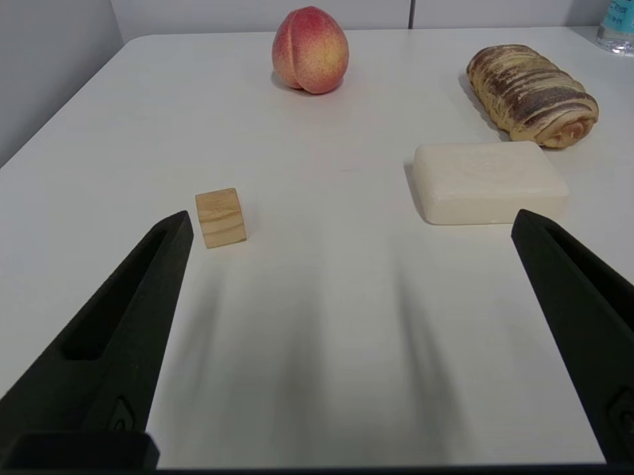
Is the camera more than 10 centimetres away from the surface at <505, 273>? yes
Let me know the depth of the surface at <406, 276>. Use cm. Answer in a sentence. Looking through the camera, the surface at <406, 276> is about 23.9 centimetres away.
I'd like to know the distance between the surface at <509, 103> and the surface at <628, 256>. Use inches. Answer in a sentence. In the real scene, the surface at <509, 103> and the surface at <628, 256> are separated by 6.0 inches, point to point.
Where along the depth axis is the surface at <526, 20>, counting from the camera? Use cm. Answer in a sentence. The range from the camera to the surface at <526, 20> is 56.3 centimetres.
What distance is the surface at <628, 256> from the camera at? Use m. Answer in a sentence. The surface at <628, 256> lies at roughly 0.245 metres from the camera.
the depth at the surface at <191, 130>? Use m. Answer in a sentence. The surface at <191, 130> lies at roughly 0.376 metres from the camera.
